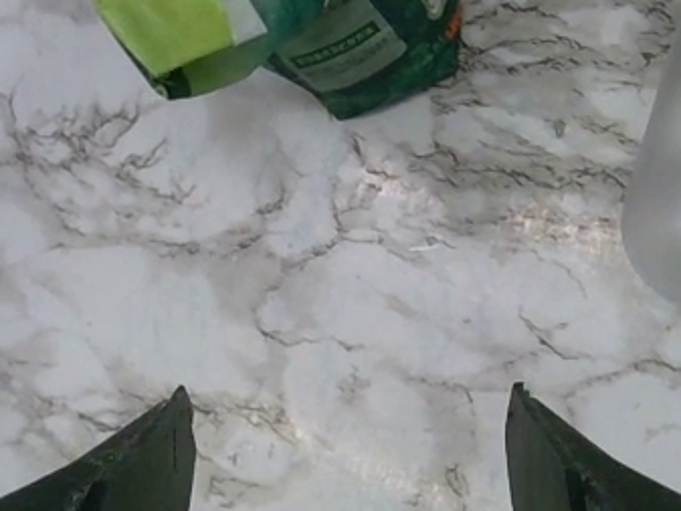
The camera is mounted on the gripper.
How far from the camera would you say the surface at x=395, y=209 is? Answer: The depth is 13.9 in.
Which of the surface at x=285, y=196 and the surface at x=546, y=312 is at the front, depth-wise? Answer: I'd say the surface at x=546, y=312.
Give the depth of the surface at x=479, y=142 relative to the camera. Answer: The depth is 13.4 in.
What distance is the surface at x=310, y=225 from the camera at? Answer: Maybe 14.7 in.
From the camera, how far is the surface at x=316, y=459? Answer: Maybe 14.0 in.
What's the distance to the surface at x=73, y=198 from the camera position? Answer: I'd estimate 17.3 in.
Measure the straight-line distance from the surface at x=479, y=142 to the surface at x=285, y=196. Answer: I'd say 3.8 in.
